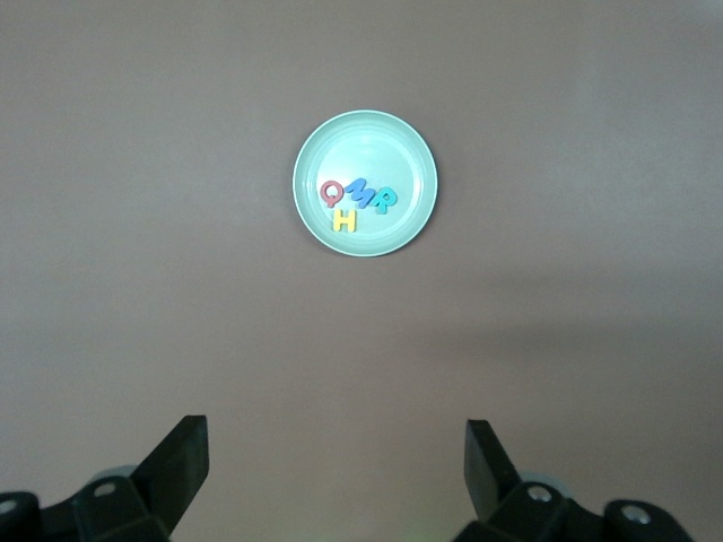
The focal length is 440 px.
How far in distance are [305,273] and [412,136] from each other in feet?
0.81

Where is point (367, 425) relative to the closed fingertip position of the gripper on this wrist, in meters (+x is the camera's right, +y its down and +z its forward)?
(0.014, 0.168, 0.510)

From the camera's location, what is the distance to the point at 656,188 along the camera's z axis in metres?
0.61

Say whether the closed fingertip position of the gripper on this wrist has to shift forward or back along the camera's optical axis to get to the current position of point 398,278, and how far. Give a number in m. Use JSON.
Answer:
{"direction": "forward", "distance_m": 0.479}

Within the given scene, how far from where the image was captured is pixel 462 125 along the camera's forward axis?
0.61 meters

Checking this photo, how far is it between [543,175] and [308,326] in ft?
1.32

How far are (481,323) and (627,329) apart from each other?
0.21m

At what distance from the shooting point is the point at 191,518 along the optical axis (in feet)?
2.33

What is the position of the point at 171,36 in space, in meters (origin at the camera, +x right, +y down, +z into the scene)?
(-0.275, -0.339, 0.616)

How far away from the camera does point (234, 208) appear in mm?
642

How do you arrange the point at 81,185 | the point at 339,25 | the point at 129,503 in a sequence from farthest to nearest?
the point at 81,185, the point at 339,25, the point at 129,503

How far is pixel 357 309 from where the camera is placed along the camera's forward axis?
2.141 ft

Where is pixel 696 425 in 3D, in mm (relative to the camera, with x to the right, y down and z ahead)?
(497, 224, 651)

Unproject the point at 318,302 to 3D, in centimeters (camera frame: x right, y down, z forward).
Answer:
(-7.0, 3.9, 65.4)

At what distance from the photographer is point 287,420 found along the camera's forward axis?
0.68m

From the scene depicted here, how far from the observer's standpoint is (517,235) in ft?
2.06

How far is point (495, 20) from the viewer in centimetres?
59.3

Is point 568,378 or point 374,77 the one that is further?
point 568,378

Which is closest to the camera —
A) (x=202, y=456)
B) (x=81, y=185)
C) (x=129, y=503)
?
(x=129, y=503)

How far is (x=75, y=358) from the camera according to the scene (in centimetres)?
68.3

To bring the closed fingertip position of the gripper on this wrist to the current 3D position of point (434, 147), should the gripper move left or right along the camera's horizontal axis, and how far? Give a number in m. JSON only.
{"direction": "right", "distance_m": 0.108}

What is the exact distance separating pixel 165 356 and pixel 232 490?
0.793 ft

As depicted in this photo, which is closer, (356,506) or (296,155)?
(296,155)

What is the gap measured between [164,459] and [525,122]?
61.9cm

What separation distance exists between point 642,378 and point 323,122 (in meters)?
0.60

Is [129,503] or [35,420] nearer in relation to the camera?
[129,503]

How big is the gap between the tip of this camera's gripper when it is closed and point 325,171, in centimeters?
50.7
